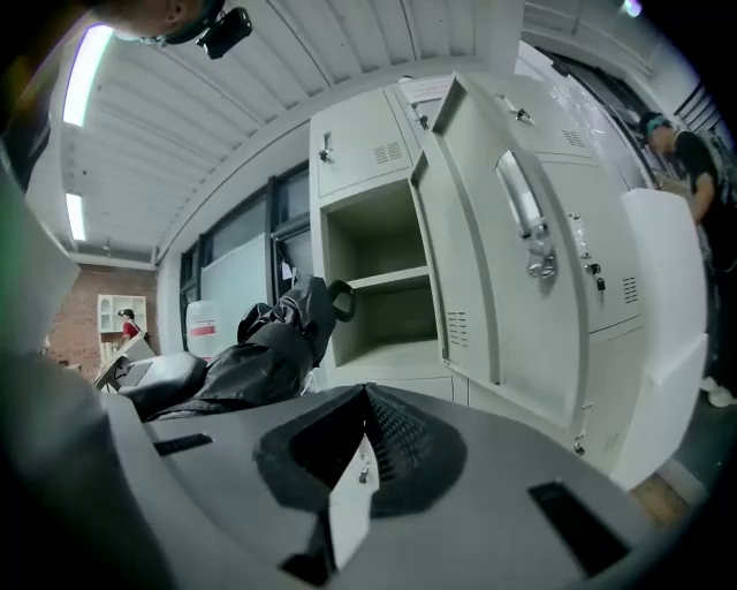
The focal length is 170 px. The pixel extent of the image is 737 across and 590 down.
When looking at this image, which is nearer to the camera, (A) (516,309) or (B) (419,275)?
(A) (516,309)

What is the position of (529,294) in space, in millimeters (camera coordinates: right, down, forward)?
(155, 0, 134)

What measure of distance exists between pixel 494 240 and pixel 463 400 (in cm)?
30.2

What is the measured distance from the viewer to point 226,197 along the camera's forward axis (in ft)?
5.23

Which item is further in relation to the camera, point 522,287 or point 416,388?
point 416,388

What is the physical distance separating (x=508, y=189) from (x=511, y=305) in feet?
0.41

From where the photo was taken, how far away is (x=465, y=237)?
0.720 ft

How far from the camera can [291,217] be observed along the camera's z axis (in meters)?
1.47

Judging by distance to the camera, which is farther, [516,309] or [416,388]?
[416,388]

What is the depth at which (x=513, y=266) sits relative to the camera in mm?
153

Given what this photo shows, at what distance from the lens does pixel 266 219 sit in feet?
4.67

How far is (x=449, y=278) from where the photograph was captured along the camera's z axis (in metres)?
0.29

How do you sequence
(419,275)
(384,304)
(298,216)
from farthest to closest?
1. (298,216)
2. (384,304)
3. (419,275)

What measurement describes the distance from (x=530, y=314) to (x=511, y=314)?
2.8 cm

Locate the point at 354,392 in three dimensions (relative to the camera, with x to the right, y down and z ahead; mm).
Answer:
(-9, 59, 96)

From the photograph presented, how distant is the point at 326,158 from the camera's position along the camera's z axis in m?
0.43

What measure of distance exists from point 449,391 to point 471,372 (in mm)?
102

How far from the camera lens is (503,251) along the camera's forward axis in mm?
164

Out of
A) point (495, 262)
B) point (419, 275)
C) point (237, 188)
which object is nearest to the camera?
point (495, 262)

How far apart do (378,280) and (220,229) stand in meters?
2.75

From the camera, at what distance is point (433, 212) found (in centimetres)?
30.8

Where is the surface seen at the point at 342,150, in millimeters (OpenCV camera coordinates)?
(-79, -426, 426)

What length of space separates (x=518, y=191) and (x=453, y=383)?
0.33 metres
